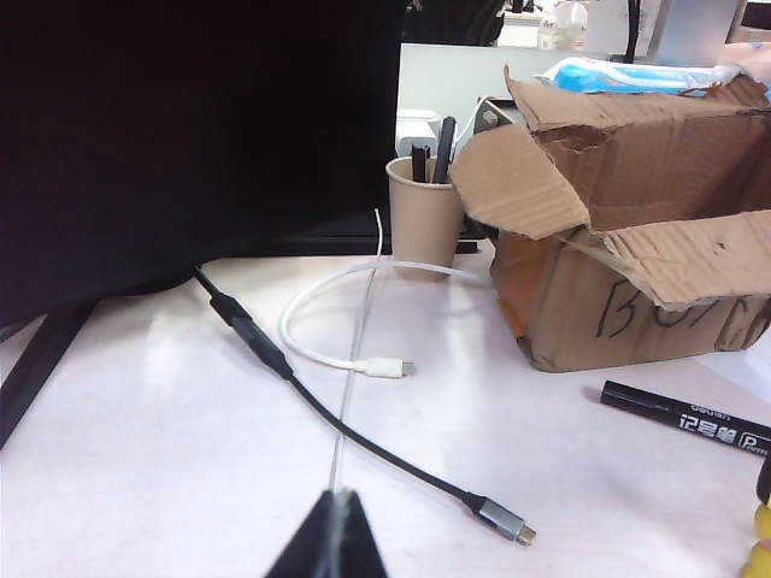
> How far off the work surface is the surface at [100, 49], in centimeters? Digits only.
19.0
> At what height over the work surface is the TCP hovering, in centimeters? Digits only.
15.1
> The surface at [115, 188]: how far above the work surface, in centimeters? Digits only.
11.8
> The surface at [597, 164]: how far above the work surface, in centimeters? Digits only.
12.4
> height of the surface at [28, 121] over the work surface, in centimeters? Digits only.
16.0
